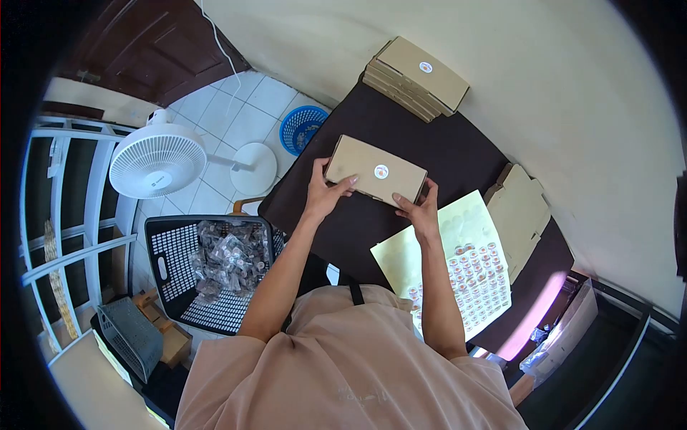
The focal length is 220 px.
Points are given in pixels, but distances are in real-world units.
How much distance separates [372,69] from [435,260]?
0.443 meters

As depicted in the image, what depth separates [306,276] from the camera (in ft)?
3.415

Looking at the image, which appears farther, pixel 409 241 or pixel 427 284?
pixel 409 241

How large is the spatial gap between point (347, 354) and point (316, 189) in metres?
0.310

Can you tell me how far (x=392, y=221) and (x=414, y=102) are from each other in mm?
305

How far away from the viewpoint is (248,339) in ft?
0.885

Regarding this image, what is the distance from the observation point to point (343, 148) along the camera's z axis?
17.55 inches

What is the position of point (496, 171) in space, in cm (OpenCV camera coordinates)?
(41.3, -16.2, 53.9)

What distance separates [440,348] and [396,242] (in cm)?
29.6

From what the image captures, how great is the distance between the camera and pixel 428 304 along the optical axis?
1.293 ft

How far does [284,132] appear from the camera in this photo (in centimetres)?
104.8

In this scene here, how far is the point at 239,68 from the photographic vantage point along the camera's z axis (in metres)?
1.106

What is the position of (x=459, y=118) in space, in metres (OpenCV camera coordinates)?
(0.282, -0.293, 0.502)

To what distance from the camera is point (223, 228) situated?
86.0cm

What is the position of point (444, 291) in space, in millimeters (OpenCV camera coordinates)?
(171, 125, 387)

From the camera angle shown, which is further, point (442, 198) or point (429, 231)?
point (442, 198)

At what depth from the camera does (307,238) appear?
16.01 inches

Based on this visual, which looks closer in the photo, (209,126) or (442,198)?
(442,198)

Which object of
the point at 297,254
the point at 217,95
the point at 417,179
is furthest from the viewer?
the point at 217,95

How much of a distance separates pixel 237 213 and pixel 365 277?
2.124ft

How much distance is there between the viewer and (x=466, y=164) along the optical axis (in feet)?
1.772

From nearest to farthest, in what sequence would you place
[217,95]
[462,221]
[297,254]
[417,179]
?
[297,254] < [417,179] < [462,221] < [217,95]

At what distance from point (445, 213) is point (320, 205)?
325 millimetres
